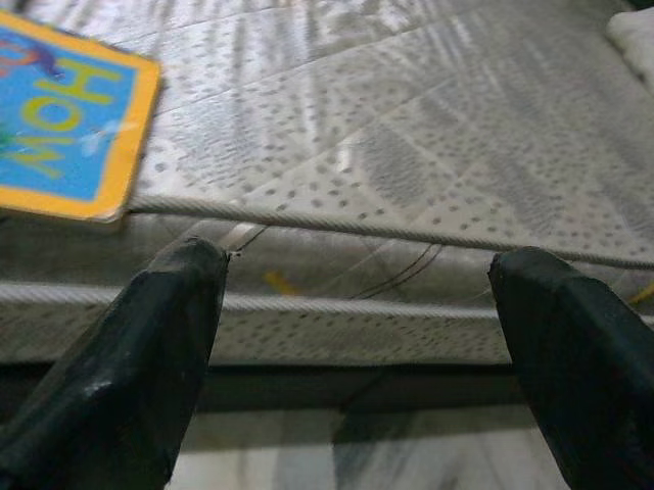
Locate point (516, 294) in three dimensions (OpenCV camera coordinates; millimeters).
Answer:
(40, 11, 88)

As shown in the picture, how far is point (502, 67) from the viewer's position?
608 millimetres

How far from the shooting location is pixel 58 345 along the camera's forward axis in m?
0.345

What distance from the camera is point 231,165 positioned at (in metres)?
0.316

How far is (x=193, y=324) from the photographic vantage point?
3.01 inches

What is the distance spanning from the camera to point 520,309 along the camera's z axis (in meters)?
0.087

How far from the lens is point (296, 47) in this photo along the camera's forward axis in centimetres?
45.1

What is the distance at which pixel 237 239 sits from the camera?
29.3 cm

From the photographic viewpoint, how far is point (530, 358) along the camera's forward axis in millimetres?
83

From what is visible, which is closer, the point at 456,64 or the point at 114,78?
the point at 114,78

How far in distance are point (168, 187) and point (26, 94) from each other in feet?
0.355

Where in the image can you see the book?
(61, 121)

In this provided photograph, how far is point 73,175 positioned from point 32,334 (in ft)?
0.501

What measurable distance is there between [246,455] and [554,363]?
0.612 m

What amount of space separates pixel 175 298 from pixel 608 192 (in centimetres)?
55.1

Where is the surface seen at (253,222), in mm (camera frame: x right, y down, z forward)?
(-52, -14, 295)

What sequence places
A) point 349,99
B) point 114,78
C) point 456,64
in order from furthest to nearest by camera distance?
point 456,64, point 349,99, point 114,78

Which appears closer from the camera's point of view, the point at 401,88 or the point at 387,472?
the point at 401,88
